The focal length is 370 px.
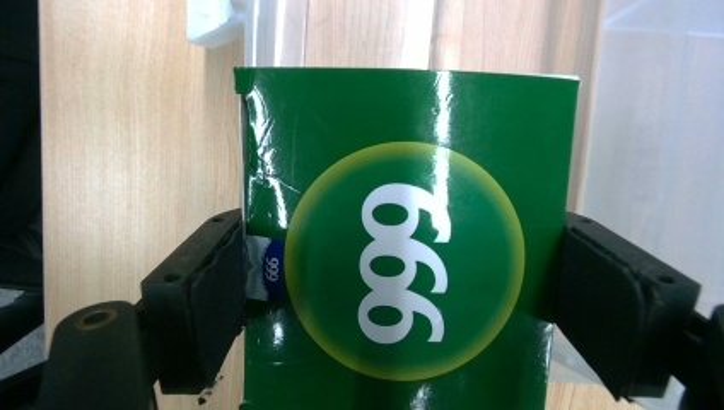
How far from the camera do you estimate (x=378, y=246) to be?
8.3cm

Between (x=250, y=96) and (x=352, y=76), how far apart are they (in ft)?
0.074

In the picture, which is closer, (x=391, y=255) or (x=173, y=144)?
(x=391, y=255)

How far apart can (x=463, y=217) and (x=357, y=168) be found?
0.026 meters

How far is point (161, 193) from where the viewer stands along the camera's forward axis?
0.227 meters

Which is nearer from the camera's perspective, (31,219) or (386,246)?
(386,246)

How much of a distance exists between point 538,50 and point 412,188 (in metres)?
0.196

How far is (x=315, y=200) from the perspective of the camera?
0.083 m

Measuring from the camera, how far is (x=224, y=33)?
0.152 meters

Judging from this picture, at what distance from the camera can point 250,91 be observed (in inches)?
3.17

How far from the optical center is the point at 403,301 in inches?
3.32

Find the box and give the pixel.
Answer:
[410, 238]

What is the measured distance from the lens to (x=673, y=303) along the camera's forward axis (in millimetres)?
61

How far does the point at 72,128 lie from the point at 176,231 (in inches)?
3.38

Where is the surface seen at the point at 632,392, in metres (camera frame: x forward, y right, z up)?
(0.066, 0.049, -0.034)

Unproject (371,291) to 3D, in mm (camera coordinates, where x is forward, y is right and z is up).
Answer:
(84, 2, -20)

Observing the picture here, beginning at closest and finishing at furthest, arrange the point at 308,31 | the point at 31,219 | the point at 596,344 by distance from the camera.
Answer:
the point at 596,344 < the point at 308,31 < the point at 31,219

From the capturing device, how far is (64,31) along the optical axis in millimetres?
215
